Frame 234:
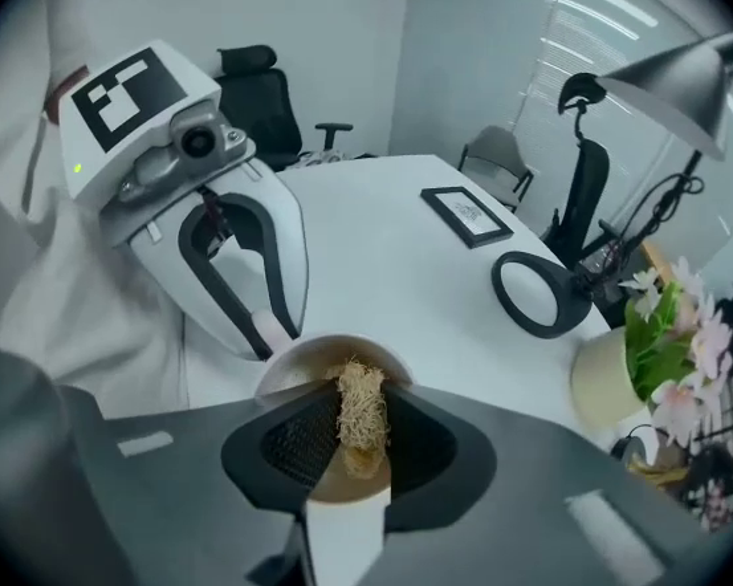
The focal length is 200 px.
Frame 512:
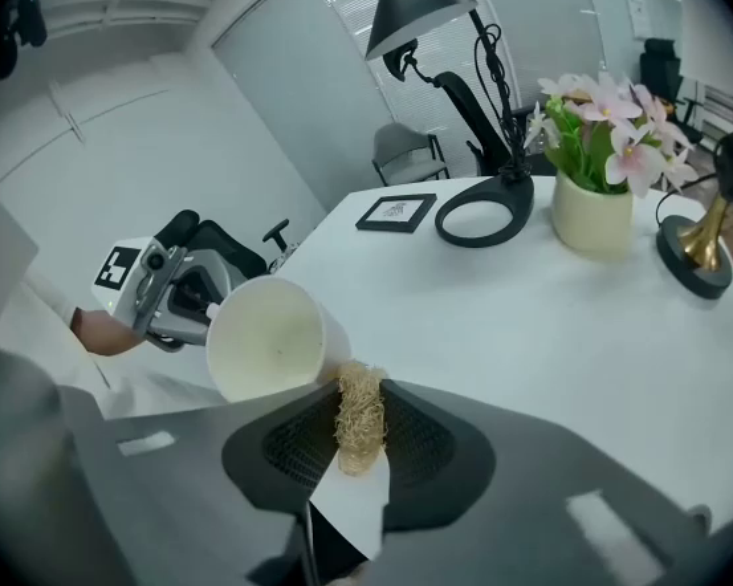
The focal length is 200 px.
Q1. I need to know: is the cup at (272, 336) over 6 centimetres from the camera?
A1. Yes.

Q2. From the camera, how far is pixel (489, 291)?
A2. 21.3 centimetres.

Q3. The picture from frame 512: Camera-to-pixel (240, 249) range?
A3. 123.6 centimetres.

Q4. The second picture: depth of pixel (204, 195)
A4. 118.3 centimetres.

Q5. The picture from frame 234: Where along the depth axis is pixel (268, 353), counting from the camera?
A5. 9.6 centimetres.

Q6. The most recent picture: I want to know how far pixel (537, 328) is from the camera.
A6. 16.4 centimetres.

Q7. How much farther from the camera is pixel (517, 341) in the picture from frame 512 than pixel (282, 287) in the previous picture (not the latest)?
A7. 6.5 centimetres.

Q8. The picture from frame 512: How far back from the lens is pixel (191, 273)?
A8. 15.6 centimetres.

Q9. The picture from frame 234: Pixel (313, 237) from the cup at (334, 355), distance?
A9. 20.3 centimetres.

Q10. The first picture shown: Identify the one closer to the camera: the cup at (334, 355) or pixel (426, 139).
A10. The cup at (334, 355).

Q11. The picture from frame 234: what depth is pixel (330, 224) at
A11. 28.4 centimetres.

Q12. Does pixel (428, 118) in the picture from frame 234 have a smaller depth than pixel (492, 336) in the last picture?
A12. No.

